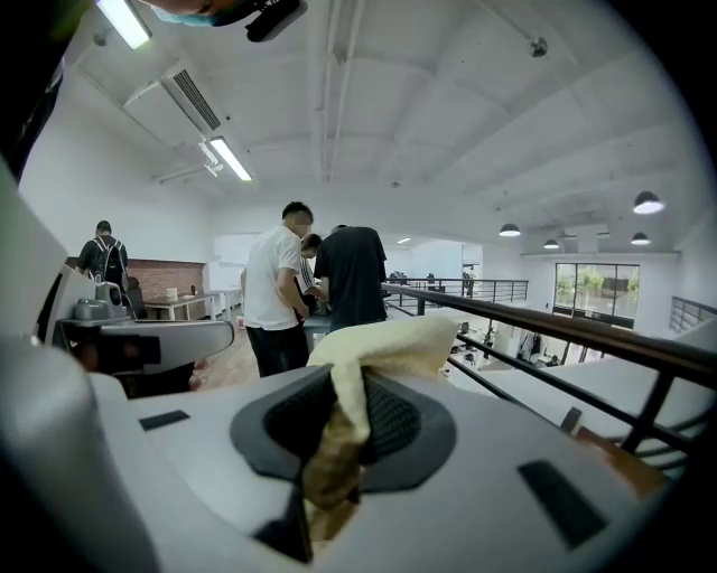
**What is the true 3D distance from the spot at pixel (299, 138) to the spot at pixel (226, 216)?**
around 2.48 m

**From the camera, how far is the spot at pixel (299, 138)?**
around 2.23 m

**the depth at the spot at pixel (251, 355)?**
around 2.14 m

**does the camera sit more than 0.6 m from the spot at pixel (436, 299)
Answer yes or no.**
yes

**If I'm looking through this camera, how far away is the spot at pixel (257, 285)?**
around 0.96 m

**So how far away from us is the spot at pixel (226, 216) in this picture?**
around 3.32 m

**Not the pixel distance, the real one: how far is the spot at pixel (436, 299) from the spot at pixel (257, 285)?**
around 1.15 m

